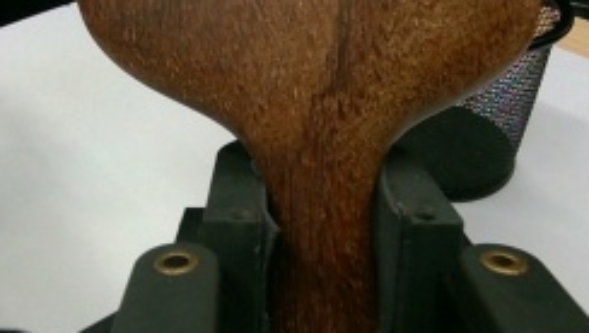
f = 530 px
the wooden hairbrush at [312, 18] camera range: 75 mm
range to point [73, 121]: 349 mm
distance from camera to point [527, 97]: 256 mm
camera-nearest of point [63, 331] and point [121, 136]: point [63, 331]
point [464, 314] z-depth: 67 mm
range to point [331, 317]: 78 mm
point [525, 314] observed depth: 61 mm
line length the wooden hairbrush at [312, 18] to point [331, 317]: 43 mm
